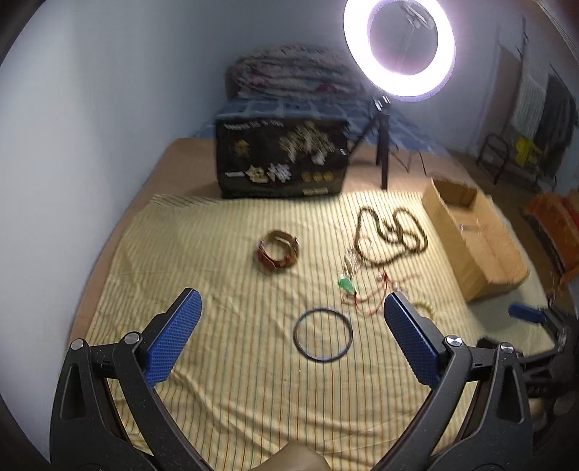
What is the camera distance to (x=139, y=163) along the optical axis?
40.9 cm

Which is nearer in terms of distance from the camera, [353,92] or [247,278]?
[247,278]

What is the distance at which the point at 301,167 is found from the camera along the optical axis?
37.8 centimetres

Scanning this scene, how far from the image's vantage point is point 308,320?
0.828ft

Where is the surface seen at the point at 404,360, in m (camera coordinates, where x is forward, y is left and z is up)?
(0.211, -0.140, -0.161)

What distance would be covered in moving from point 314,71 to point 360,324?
3.730ft

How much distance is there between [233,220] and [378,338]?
0.920ft

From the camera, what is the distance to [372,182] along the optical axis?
477 millimetres

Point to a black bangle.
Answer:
[323, 334]

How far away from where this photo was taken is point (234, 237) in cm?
33.5

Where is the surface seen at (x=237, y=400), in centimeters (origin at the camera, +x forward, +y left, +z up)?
(18.0, 5.6, -18.2)

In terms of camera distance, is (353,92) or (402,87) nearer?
(402,87)

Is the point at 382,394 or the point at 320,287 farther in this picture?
the point at 320,287

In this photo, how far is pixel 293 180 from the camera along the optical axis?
0.385 metres

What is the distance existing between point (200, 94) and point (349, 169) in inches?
24.49

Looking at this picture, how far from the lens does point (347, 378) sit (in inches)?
7.99

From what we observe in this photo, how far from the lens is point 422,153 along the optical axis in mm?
631

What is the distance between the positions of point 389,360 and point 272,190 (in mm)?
324
